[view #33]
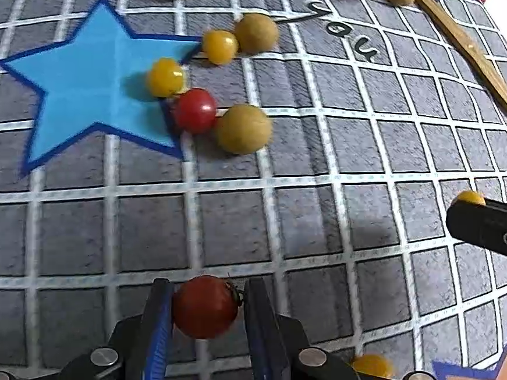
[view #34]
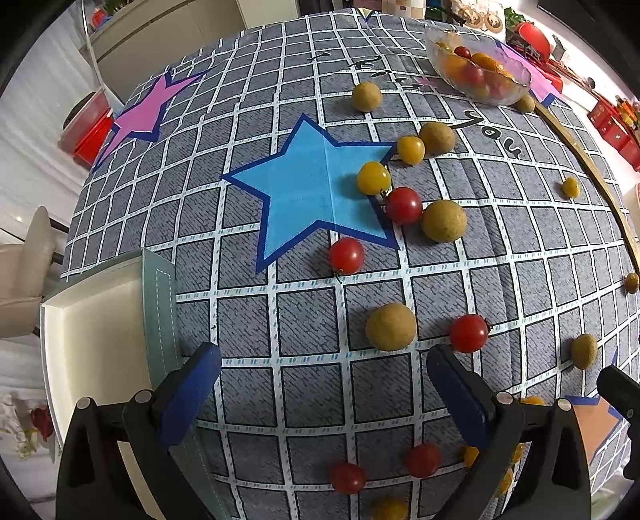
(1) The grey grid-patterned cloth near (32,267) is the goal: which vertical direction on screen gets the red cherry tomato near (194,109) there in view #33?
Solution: down
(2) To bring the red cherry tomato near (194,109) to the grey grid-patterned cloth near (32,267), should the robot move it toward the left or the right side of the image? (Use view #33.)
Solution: left
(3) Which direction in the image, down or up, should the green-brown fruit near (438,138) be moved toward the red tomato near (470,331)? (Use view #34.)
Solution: down
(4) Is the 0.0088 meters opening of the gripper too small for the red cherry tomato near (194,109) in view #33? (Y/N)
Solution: Y.
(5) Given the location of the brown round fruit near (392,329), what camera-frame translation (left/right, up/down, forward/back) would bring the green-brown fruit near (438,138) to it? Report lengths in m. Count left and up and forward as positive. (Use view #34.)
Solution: 0.048, -0.121, -0.028
